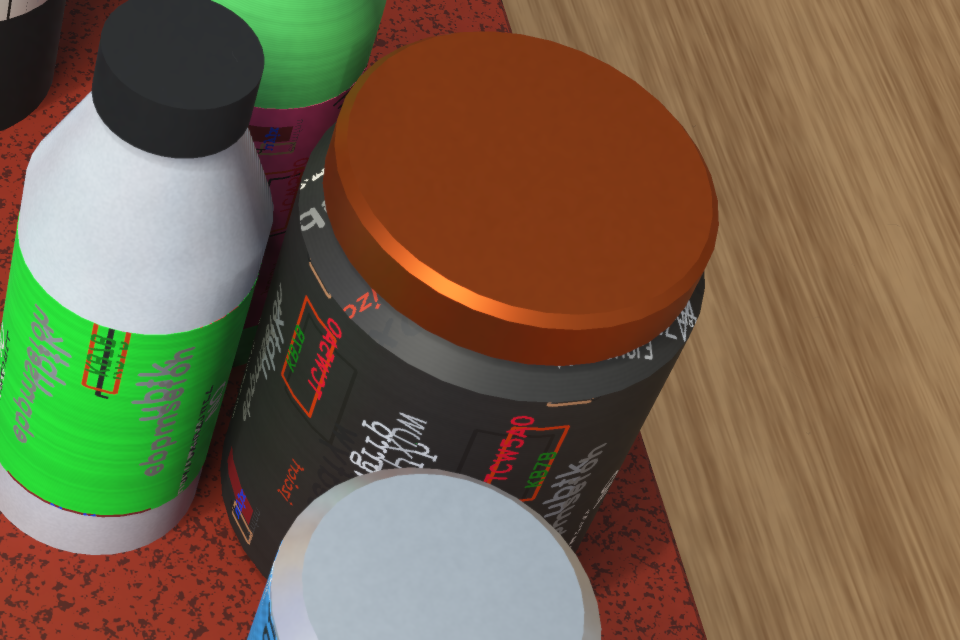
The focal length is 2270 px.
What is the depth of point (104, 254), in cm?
42.4
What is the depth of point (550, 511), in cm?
46.4
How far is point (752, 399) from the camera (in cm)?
146.7
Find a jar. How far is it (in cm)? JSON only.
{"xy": [473, 285], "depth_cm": 41.5}
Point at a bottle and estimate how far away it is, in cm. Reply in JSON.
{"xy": [132, 280], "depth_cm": 42.6}
